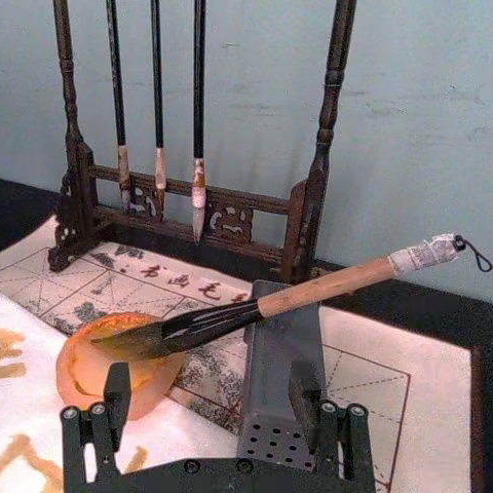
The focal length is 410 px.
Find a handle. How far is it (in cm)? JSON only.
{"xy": [439, 251], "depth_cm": 20.8}
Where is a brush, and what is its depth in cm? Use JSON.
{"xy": [184, 333], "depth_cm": 27.2}
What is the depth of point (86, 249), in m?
0.473
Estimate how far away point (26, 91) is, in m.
0.615
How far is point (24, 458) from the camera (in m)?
0.251
